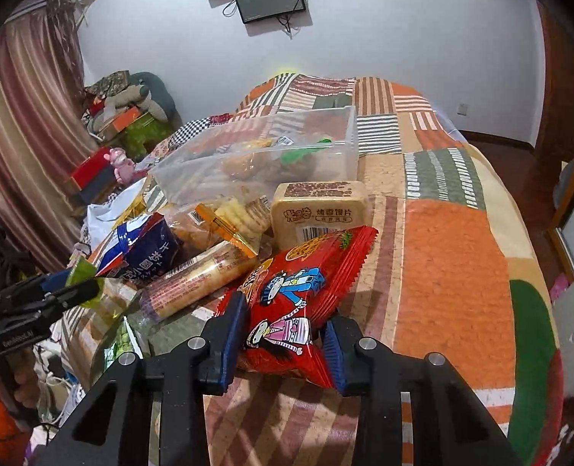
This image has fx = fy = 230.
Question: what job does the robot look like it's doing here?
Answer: It looks like it's picking up snack packets, possibly to put them in the clear bin.

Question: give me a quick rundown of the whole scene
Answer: A black gripper is at a red cartoon packet over a patchwork quilt, with other snack packets and a clear plastic bin nearby. Another black gripper shows at the left edge. Behind are a pale wall, a striped curtain and a pile of stuff on the left.

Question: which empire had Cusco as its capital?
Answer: Cusco was the capital of the Inca Empire.

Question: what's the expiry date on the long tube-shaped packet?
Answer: Can't tell, no expiry date is readable on it in this photo.

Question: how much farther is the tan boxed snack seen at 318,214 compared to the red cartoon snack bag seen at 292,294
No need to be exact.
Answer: about 75 millimetres

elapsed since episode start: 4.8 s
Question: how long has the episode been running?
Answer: It's been running for 4.8 s.

